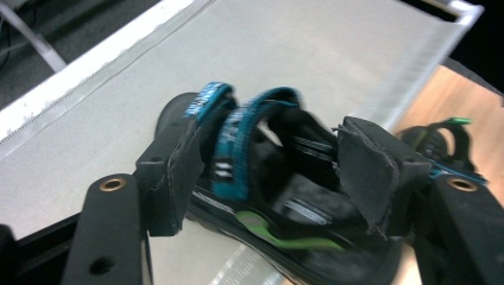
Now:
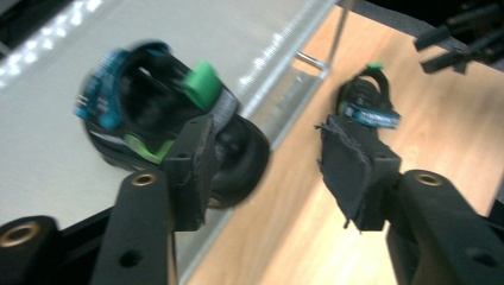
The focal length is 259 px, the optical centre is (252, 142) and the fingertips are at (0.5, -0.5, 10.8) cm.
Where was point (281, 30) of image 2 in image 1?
[386, 76]
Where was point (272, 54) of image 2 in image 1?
[378, 104]
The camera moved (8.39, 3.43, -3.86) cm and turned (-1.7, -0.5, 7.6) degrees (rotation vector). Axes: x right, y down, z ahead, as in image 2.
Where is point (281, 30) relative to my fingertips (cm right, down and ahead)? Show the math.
Same point in image 1: (386, 76)
Lens distortion: small
Corrected for the turn = (386, 76) rotated by (1.7, 0.5, -7.6) degrees = (380, 50)
Shift in x = 380 - 281 = 99 px
Pixels from centre = 380 - 252 = 128 px
Depth = (focal length * move right - pixels from centre * move ahead) / shift = (259 * 8.39 - 128 * (-3.86)) / 99 = (2173.01 - (-494.08)) / 99 = 2667.09 / 99 = 26.9 cm
Right of the camera ~ 3.0 cm
Down from the camera ~ -11.8 cm
Offset = (right, down, depth) - fingertips = (3.0, -11.8, 26.9) - (0.5, -0.5, 10.8) = (2.5, -11.3, 16.1) cm
Is that point where the fingertips would close? no
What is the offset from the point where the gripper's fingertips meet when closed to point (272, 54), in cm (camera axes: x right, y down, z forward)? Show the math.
Same point in image 1: (378, 104)
Lens distortion: small
Corrected for the turn = (378, 104) rotated by (1.7, 0.5, -7.6) degrees = (375, 79)
Shift in x = 375 - 272 = 103 px
Pixels from centre = 375 - 252 = 123 px
Depth = (focal length * move right - pixels from centre * move ahead) / shift = (259 * 8.39 - 123 * (-3.86)) / 103 = (2173.01 - (-474.78)) / 103 = 2647.79 / 103 = 25.7 cm
Right of the camera ~ 2.1 cm
Down from the camera ~ -8.8 cm
Offset = (right, down, depth) - fingertips = (2.1, -8.8, 25.7) - (0.5, -0.5, 10.8) = (1.6, -8.3, 14.9) cm
Is that point where the fingertips would close? no
